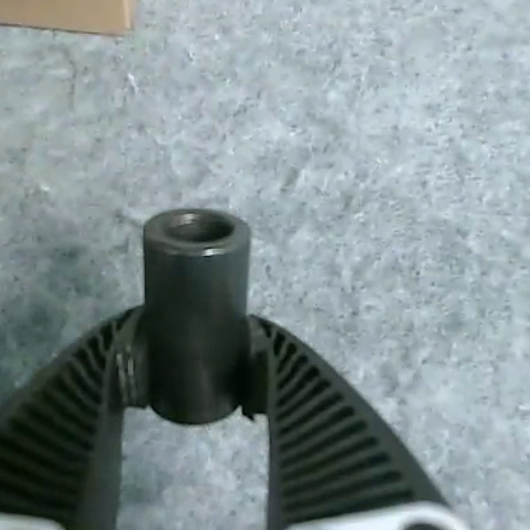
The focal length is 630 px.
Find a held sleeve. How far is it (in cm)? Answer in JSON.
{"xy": [194, 291], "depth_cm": 10.8}
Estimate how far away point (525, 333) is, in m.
0.181
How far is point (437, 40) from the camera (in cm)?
23.8
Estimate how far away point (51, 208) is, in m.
0.195
